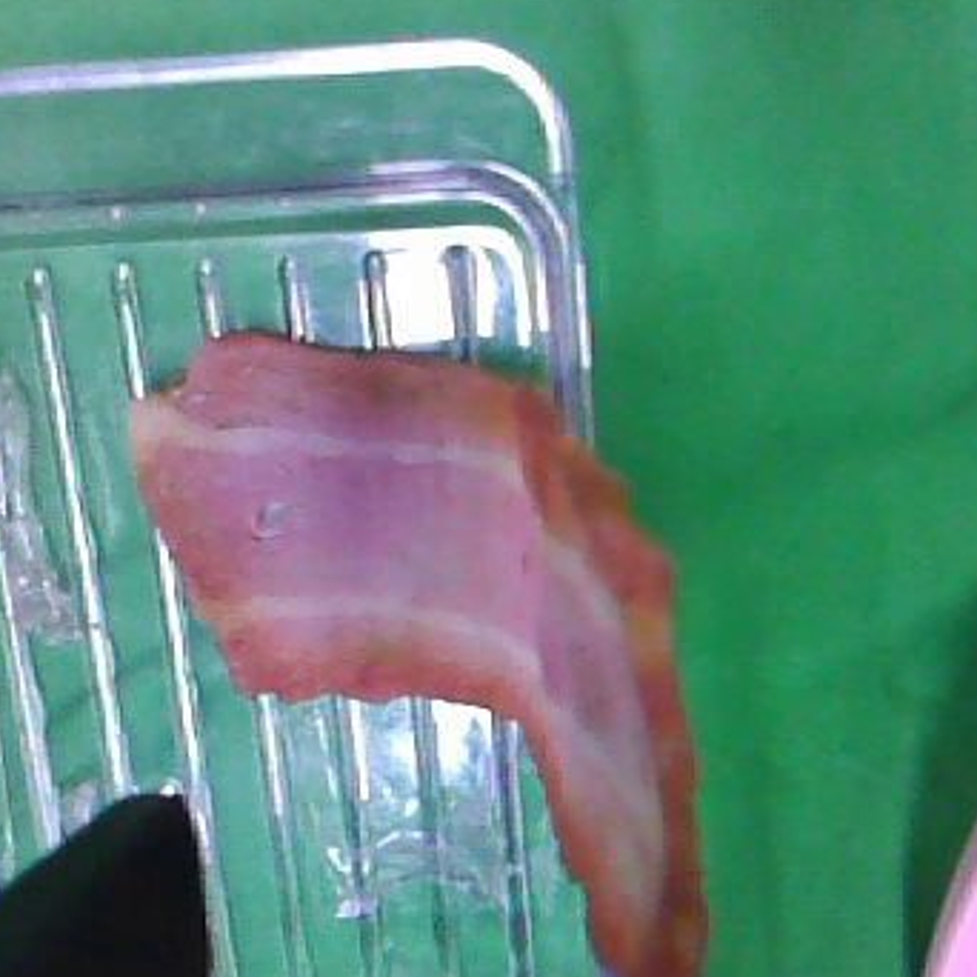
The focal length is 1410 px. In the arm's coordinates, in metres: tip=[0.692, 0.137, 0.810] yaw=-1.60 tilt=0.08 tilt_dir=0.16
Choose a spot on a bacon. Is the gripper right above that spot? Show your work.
Bacon: at (384, 524)
Going straight down, the gripper lands at: (610, 882)
Offset right in the image ≈ -0.029 m
Offset up in the image ≈ 0.009 m
Image right, in the arm's axes = (cos(yaw), sin(yaw)) = (cos(-1.60), sin(-1.60)) = (-0.029, -1.000)
Image up, in the arm's axes = (-sin(yaw), cos(yaw)) = (1.000, -0.029)
Move = offset right × image right + offset up × image up = -0.029 × (-0.029, -1.000) + 0.009 × (1.000, -0.029) = (0.010, 0.029) m
Goal = tip + move = (0.692, 0.137) + (0.010, 0.029) = (0.702, 0.166) m
Distance to move = √(0.010² + 0.029²) = 0.031 m
Lined up (within 0.02 m)? 0.031 ≥ 0.02, so no
